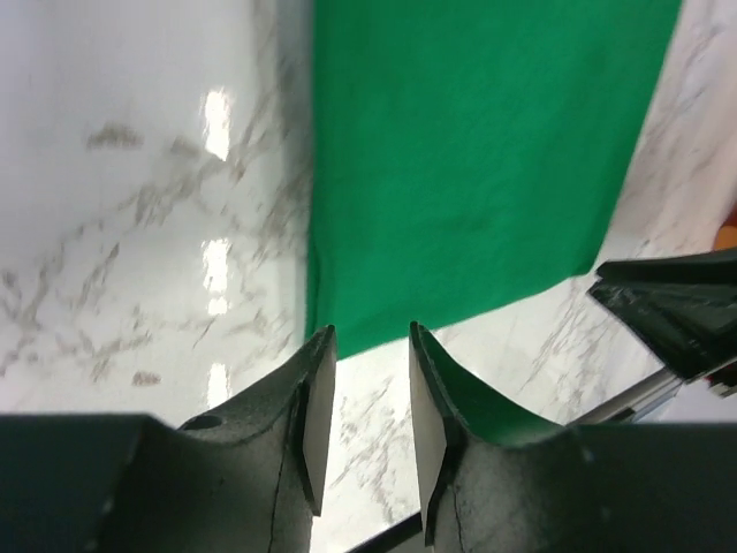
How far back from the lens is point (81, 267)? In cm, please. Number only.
14.2
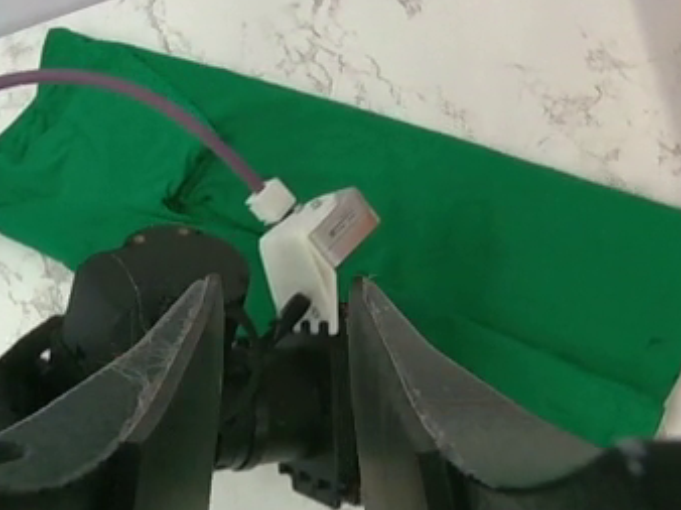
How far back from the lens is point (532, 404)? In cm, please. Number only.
46.7
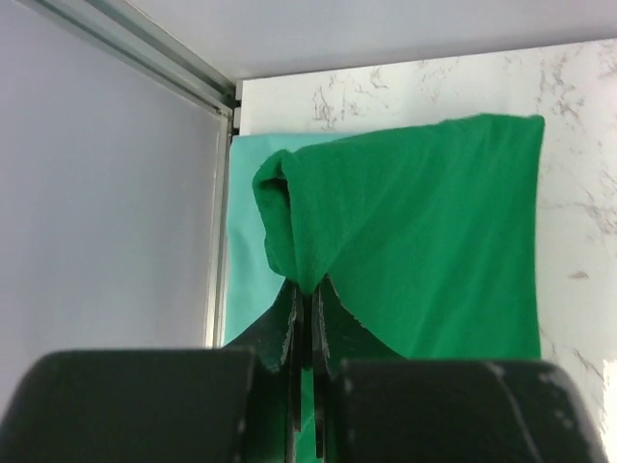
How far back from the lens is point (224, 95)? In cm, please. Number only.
39.3
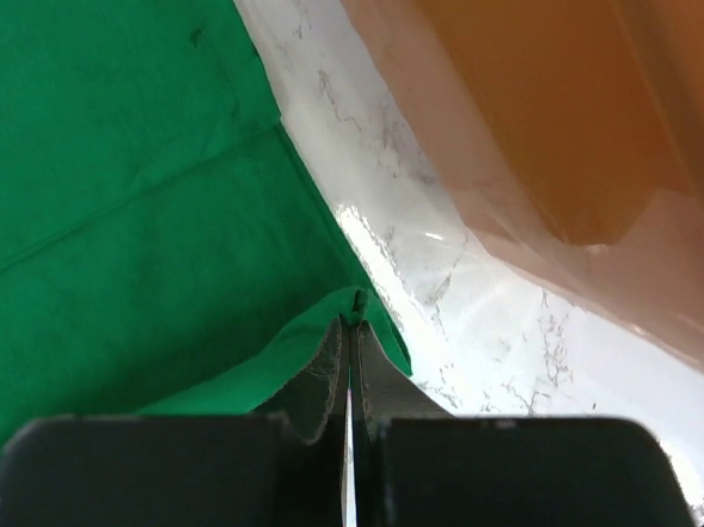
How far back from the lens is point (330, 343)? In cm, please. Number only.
12.1
